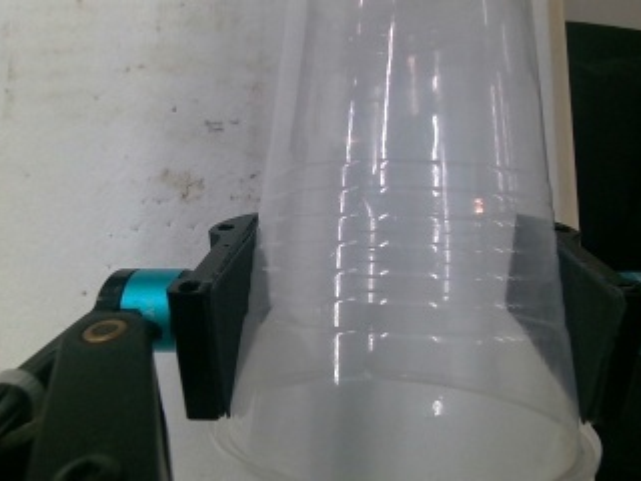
1. In this photo, does the surface at column 489, row 381 lie less than 4.9 inches from the point the shot was taken from?
yep
2. Please estimate how far the surface at column 615, row 301 lies from the surface at column 489, row 381. Use inches. Reply in plain English.
Somewhere around 1.0 inches.
3. distance camera the surface at column 65, row 21
Use inches. Reply in plain English.
I'd estimate 8.6 inches.
4. Tell me how far into the scene the surface at column 189, row 319 sits, measured from the camera. Use inches. Reply in plain English.
Roughly 3.0 inches.
5. is the surface at column 71, row 181 nearer to camera compared to the surface at column 615, row 301
nope
6. Let me check the distance from the surface at column 65, row 21 to the surface at column 71, row 181. Use inches. Reply in plain English.
Just about 3.2 inches.
7. How far from the camera would you say the surface at column 35, row 175 is? Use inches. Reply in plain English.
I'd estimate 8.3 inches.
